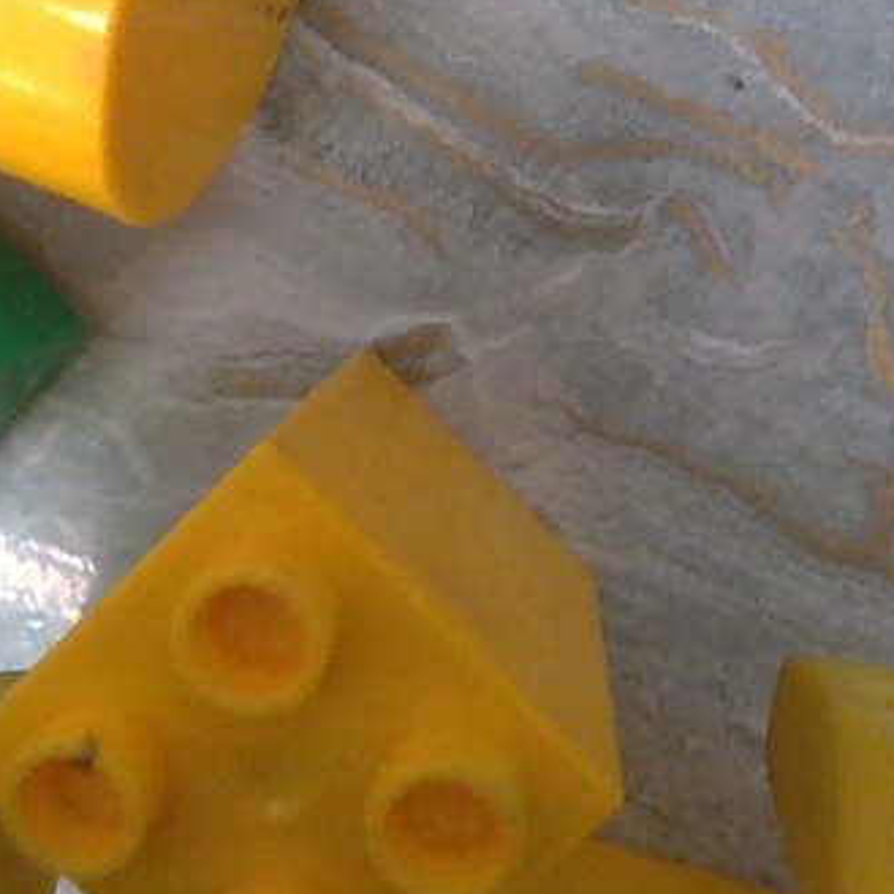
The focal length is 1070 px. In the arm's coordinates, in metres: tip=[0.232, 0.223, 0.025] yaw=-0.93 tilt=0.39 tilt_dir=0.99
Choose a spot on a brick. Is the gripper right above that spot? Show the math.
Brick: at (300, 696)
Going straight down, the gripper lands at: (423, 718)
Offset right in the image ≈ -0.003 m
Offset up in the image ≈ 0.016 m
Image right, in the arm's axes = (cos(yaw), sin(yaw)) = (cos(-0.93), sin(-0.93)) = (0.598, -0.802)
Image up, in the arm's axes = (-sin(yaw), cos(yaw)) = (0.802, 0.598)
Move = offset right × image right + offset up × image up = -0.003 × (0.598, -0.802) + 0.016 × (0.802, 0.598) = (0.011, 0.012) m
Goal = tip + move = (0.232, 0.223) + (0.011, 0.012) = (0.243, 0.235) m
Distance to move = √(0.011² + 0.012²) = 0.016 m
Lined up (within 0.02 m)? 0.016 < 0.02, so yes
